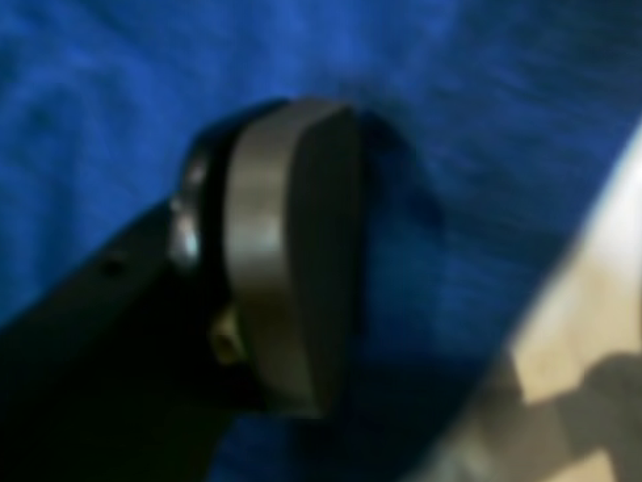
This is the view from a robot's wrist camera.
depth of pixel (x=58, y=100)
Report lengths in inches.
Roughly 5.7 inches

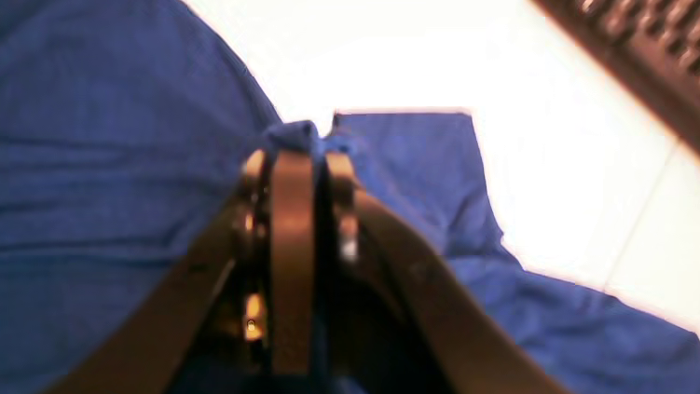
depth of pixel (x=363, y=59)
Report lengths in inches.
Roughly 15.6 inches

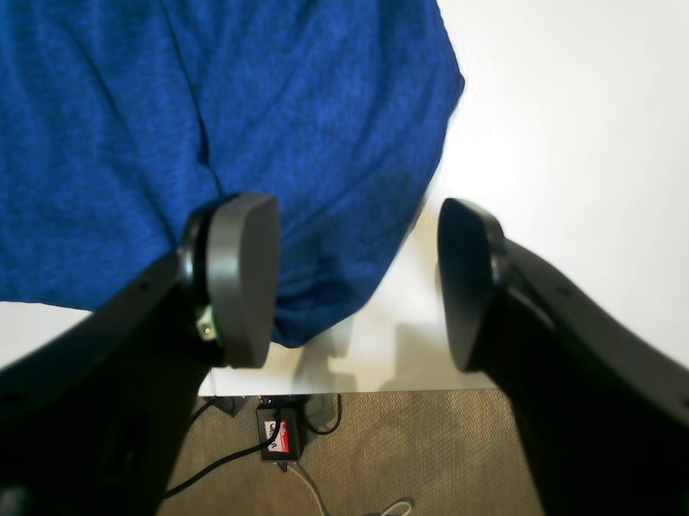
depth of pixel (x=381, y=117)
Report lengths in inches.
Roughly 7.4 inches

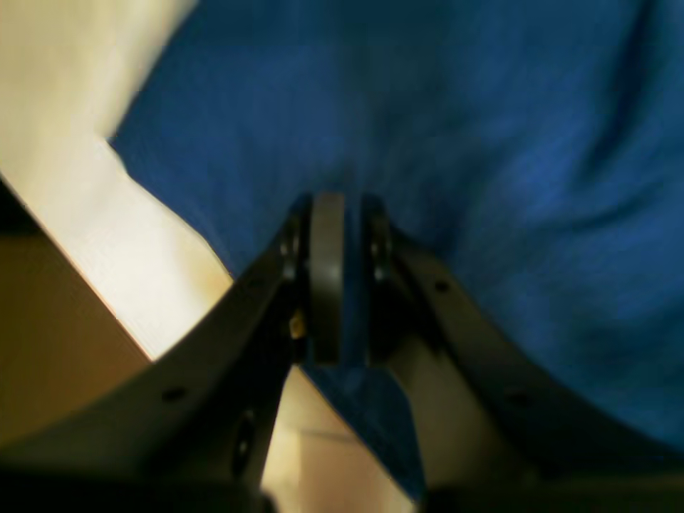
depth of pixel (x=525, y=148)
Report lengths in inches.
Roughly 5.2 inches

